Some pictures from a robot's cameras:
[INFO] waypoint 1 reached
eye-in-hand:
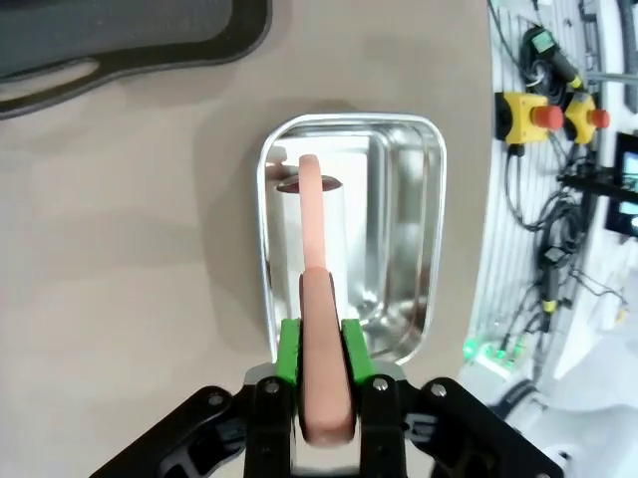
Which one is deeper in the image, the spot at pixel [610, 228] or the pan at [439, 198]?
the spot at pixel [610, 228]
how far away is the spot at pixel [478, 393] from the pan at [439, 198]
0.520 m
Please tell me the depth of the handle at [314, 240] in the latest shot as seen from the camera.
0.173 m
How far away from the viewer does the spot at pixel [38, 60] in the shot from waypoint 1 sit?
0.151 m
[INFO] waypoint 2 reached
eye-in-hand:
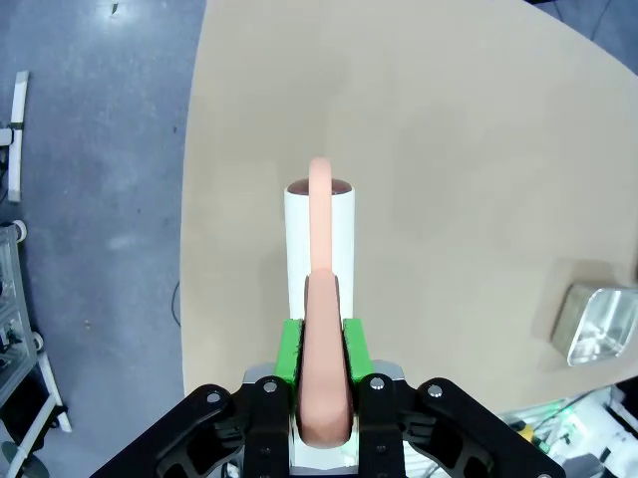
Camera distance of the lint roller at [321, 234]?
0.176 m
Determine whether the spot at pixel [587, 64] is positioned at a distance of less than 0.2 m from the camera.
no
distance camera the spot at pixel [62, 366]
1.212 m
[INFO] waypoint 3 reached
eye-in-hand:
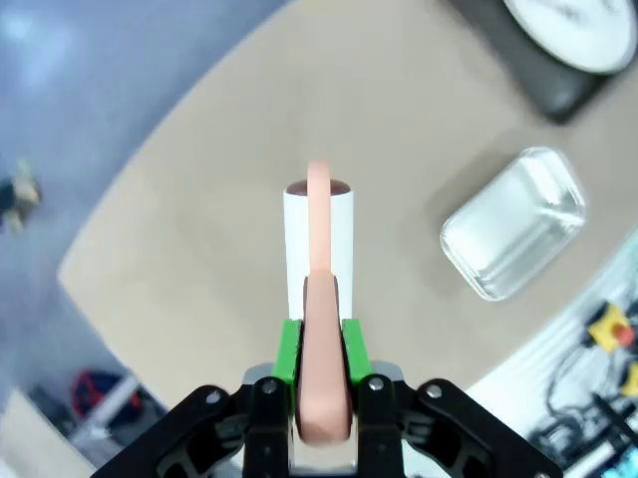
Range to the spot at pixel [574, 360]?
0.623 m
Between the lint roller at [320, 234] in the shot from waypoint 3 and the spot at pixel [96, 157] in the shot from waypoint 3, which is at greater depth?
the spot at pixel [96, 157] in the shot from waypoint 3
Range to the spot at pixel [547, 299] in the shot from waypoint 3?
0.459 m
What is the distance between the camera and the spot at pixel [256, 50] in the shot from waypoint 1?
0.211 m
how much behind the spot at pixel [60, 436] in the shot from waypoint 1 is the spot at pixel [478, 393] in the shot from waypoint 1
0.366 m
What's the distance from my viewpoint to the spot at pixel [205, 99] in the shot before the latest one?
0.316 m
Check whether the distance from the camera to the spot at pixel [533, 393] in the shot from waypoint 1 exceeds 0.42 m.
yes
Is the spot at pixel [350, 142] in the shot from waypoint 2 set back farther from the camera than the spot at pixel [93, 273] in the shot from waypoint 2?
no
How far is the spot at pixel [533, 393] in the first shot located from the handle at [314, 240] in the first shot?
0.592 m
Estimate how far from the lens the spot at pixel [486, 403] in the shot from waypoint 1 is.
0.568 m
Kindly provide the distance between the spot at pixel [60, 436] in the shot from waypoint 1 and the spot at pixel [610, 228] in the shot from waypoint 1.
1.095 m
